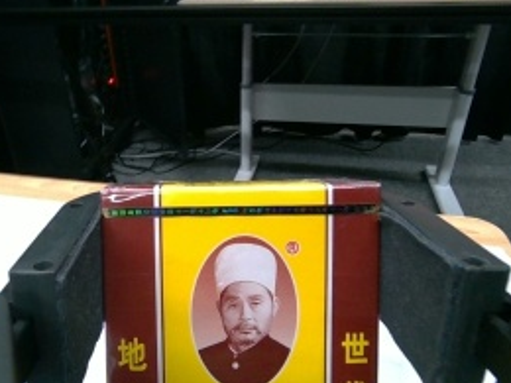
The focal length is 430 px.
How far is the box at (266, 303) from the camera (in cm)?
9.0
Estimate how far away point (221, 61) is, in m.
1.992
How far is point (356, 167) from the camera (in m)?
1.857
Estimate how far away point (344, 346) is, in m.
0.090
